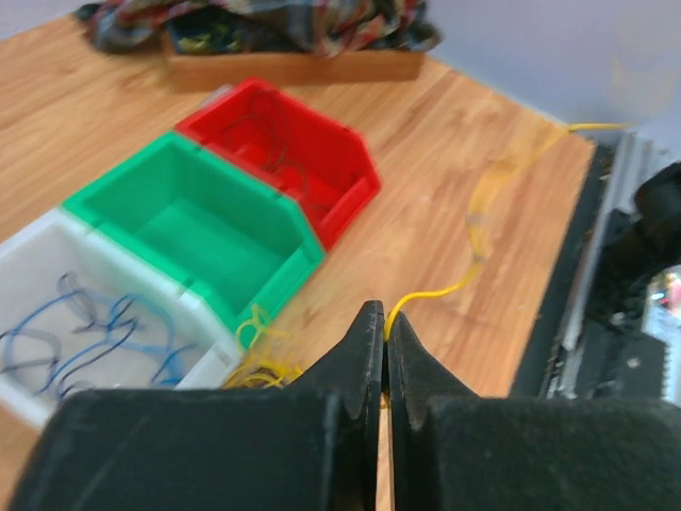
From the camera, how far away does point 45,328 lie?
39.7 cm

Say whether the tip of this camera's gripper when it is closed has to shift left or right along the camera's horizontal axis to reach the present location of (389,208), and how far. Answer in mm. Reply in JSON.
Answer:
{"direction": "right", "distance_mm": 44}

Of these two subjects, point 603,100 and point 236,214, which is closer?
point 236,214

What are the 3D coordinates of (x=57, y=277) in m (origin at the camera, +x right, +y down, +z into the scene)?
(-0.230, 0.018, 0.399)

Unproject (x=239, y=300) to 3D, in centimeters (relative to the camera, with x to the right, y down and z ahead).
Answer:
(-9.2, 4.2, 44.1)

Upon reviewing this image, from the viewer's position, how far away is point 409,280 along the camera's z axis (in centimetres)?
48.5

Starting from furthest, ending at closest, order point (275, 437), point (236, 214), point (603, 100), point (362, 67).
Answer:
point (603, 100) → point (362, 67) → point (236, 214) → point (275, 437)

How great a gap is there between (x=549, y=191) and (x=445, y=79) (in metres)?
0.25

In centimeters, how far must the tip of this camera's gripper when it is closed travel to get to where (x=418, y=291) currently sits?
33.9

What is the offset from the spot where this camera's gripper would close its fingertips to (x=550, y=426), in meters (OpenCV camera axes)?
(0.000, -0.008, -0.117)

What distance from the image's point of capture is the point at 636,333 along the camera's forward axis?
1.590 feet

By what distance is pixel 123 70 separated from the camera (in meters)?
0.60

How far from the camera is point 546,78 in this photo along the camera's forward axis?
0.74 m

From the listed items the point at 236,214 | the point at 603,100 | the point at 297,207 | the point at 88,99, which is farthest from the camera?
the point at 603,100

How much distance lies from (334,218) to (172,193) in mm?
166

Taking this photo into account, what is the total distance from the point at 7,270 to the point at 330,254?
0.27 meters

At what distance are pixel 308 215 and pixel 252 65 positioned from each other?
0.882 feet

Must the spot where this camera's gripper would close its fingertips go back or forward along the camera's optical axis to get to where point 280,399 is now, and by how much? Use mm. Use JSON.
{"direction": "back", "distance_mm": 113}

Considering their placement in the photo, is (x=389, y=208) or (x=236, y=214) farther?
(x=389, y=208)

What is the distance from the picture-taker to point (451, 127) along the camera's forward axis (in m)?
0.65

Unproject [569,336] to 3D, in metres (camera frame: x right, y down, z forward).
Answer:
(0.250, 0.089, 0.476)

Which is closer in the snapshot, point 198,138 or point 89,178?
point 198,138

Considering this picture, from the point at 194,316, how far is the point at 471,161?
422mm

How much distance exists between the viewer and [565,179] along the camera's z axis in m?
0.62

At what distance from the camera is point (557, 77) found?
2.398ft

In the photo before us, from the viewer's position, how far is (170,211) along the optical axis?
0.49 meters

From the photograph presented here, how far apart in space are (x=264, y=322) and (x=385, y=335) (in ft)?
0.96
